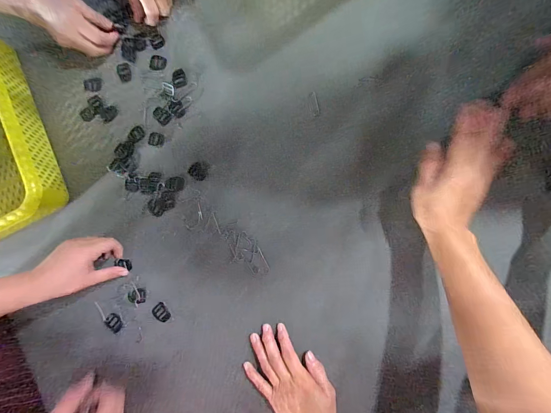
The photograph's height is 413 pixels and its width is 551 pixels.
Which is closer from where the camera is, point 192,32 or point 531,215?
point 531,215

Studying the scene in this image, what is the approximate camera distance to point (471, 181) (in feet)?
1.073

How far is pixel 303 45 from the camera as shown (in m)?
0.443

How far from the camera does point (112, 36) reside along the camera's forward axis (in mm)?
478

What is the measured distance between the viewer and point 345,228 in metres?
0.421

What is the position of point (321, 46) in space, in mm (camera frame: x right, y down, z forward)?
(70, -243, 438)

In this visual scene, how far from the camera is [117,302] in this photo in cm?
45.5

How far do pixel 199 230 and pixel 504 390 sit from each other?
1.308 ft

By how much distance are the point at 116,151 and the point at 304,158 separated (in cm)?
31.2

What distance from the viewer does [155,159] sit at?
0.469 metres

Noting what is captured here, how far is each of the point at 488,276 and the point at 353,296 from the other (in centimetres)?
17.0

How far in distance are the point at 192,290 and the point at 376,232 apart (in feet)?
0.955

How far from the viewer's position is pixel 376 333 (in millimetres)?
411

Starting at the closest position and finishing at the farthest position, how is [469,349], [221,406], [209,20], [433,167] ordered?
[469,349], [433,167], [221,406], [209,20]

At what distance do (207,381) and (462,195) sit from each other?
0.429 m

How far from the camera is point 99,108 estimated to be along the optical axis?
0.488m

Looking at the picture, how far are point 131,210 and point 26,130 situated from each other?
19.8cm

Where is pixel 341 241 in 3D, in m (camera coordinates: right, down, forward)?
(0.097, 0.052, 0.423)

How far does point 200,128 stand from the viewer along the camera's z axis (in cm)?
45.6

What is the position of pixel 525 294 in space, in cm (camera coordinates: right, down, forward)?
(32.6, 11.5, 37.8)

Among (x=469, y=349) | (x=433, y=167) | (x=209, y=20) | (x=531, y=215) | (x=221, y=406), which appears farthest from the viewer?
(x=209, y=20)

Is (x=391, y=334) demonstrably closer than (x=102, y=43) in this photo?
Yes
